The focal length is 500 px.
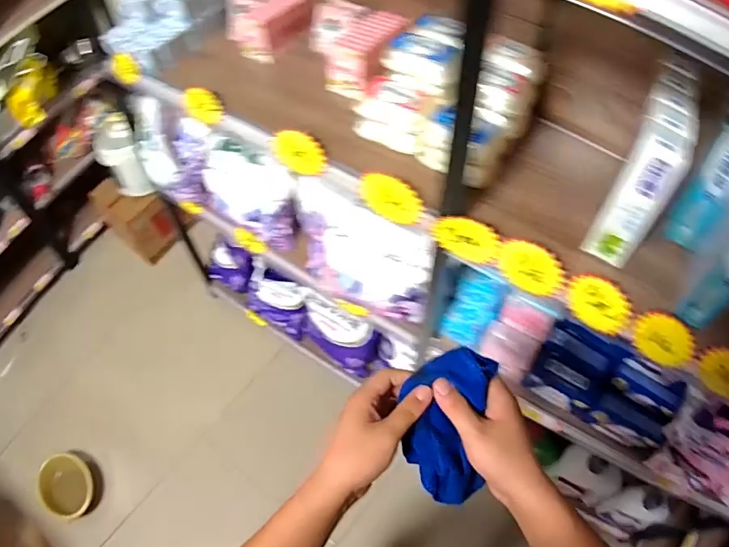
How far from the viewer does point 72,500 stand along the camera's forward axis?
1414mm

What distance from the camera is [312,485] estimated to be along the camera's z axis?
417 millimetres

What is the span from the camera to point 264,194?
109.4cm

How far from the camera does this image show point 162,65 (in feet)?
2.905

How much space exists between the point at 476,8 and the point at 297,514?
0.486 meters

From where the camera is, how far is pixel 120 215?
6.066 feet

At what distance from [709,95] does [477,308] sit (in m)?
0.597

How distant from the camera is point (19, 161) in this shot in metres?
1.531

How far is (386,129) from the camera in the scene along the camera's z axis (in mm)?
731

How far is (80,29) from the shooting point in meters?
1.444

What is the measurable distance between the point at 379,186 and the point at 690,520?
1306 millimetres

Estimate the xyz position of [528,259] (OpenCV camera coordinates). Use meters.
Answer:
(0.222, -0.017, 0.646)

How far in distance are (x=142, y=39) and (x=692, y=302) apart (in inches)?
44.13

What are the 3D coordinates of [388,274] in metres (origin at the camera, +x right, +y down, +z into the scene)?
(0.046, 0.002, 0.957)

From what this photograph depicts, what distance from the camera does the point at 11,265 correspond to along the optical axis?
1.709 meters

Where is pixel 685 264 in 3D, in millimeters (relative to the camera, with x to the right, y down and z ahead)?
(518, -2, 682)
